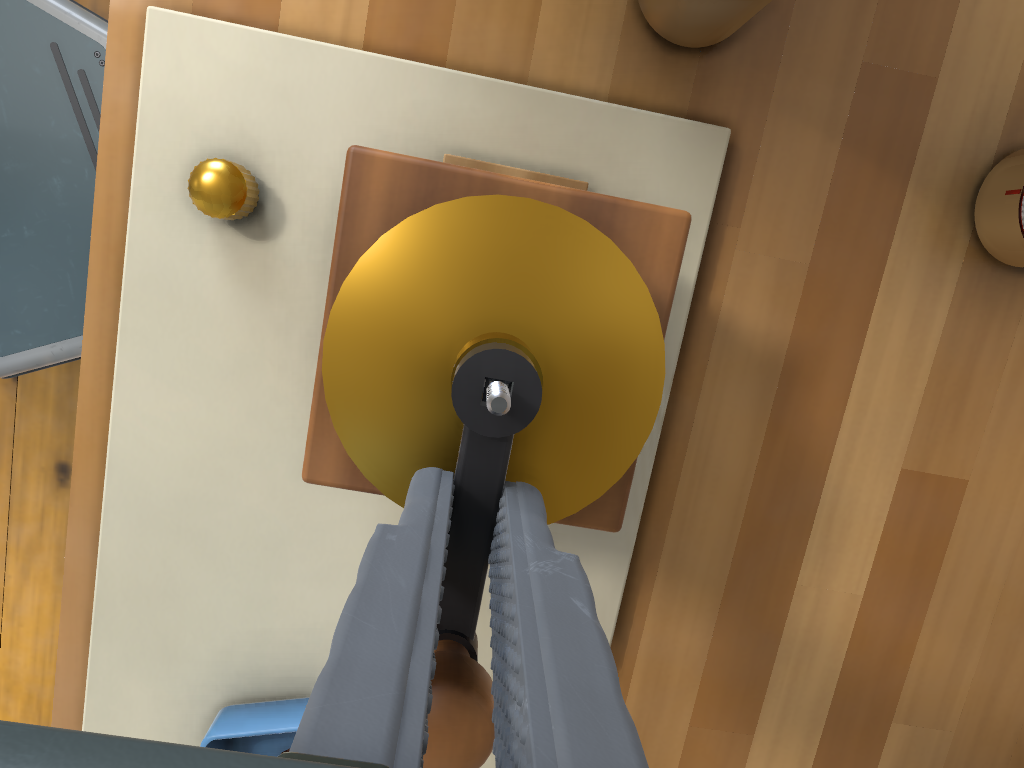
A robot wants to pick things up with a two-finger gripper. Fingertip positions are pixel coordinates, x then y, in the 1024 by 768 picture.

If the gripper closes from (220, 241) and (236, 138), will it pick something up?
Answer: Yes

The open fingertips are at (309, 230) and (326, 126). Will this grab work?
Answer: No

